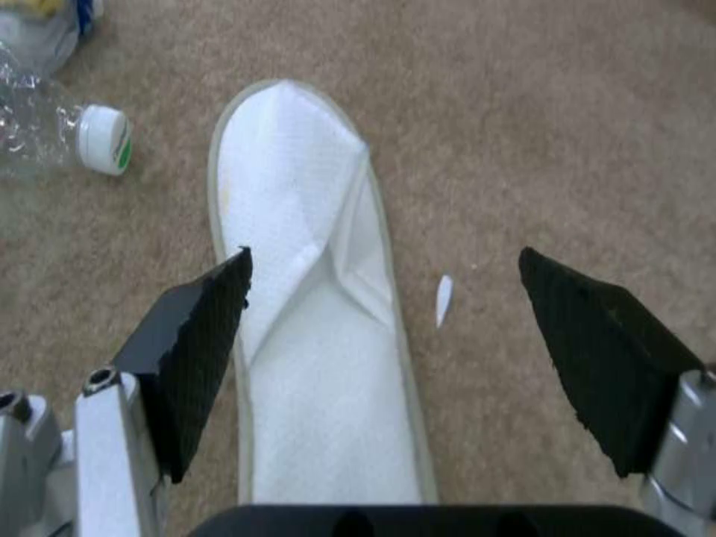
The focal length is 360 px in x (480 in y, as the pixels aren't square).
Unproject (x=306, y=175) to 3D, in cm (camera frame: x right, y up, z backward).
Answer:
(-3.8, 5.0, -26.4)

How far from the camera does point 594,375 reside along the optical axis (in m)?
0.092

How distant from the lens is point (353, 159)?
275 mm

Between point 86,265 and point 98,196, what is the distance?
44mm

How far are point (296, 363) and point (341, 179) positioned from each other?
10.9 centimetres

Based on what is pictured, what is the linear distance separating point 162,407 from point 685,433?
107 millimetres

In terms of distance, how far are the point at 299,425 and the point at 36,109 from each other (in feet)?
0.836

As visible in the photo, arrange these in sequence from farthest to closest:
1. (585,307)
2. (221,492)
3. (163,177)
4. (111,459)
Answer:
1. (163,177)
2. (221,492)
3. (585,307)
4. (111,459)

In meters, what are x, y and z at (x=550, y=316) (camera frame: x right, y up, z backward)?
(0.058, -0.011, -0.110)

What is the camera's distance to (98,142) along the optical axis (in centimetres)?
23.6

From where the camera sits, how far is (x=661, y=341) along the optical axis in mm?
82

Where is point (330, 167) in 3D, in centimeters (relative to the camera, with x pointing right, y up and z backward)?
(-2.2, 5.5, -26.9)

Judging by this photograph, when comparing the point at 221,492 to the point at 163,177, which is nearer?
the point at 221,492

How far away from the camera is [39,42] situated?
280 mm

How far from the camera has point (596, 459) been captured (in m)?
0.216

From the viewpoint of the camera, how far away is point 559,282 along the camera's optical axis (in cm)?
10.7

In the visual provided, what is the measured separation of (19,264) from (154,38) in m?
0.189

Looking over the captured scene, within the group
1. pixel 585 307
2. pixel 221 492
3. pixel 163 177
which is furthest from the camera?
pixel 163 177

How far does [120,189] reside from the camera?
0.825 ft

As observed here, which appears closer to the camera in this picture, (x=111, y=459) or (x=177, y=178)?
(x=111, y=459)

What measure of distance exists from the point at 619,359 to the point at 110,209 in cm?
28.1

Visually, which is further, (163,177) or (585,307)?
(163,177)

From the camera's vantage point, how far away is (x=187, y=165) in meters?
0.269
